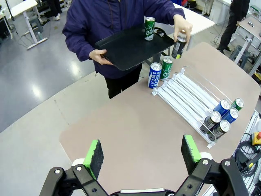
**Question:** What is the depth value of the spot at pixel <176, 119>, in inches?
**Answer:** 25.3 inches

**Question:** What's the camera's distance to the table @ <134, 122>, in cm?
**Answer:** 63.3 centimeters

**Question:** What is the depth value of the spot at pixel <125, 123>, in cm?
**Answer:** 63.1 centimeters

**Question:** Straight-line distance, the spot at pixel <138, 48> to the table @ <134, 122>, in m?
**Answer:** 0.375 meters

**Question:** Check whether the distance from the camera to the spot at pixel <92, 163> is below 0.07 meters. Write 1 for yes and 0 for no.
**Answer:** 0

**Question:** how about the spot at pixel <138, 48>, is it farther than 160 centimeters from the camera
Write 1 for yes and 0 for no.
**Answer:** 0

